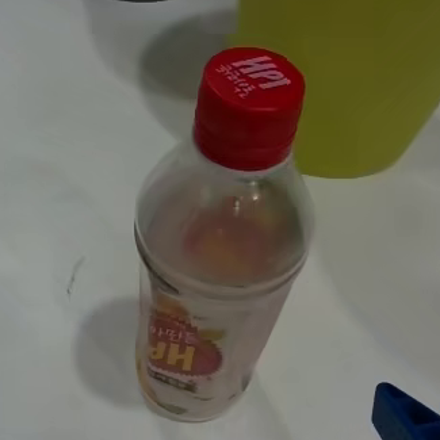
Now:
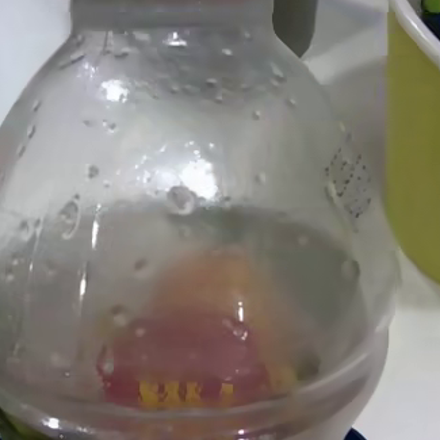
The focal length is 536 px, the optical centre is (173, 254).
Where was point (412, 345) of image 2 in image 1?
hidden
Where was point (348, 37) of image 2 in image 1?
out of view
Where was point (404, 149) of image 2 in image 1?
out of view
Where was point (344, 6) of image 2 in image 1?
out of view
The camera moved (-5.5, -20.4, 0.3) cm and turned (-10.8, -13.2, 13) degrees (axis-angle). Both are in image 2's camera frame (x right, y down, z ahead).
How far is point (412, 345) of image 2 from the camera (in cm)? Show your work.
Match in image 1: hidden, so can't triangulate
Estimated depth ≈ 37.1 cm
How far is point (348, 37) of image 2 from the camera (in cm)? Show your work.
Match in image 1: out of view, so can't triangulate
Estimated depth ≈ 48.6 cm
